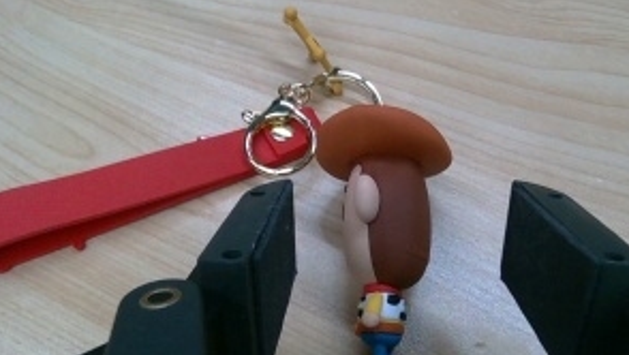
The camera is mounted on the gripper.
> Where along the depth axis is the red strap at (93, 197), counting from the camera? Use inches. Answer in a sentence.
The photo places the red strap at (93, 197) at a depth of 5.4 inches.
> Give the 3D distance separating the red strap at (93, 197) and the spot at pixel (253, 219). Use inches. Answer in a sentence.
The red strap at (93, 197) and the spot at pixel (253, 219) sit about 2.9 inches from each other.
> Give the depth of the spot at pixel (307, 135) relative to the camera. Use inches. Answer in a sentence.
Relative to the camera, the spot at pixel (307, 135) sits at a depth of 6.0 inches.
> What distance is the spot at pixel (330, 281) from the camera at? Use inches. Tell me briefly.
The depth of the spot at pixel (330, 281) is 5.2 inches.
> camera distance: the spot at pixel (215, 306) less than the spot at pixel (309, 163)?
yep
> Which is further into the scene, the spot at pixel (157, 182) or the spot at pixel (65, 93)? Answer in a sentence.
Out of the spot at pixel (157, 182) and the spot at pixel (65, 93), the one further from the camera is the spot at pixel (65, 93).
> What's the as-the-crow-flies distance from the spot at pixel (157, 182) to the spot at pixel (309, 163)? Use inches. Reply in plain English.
Straight-line distance, the spot at pixel (157, 182) to the spot at pixel (309, 163): 1.8 inches.
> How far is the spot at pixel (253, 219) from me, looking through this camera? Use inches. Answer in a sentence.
From the viewpoint of this photo, the spot at pixel (253, 219) is 3.4 inches away.
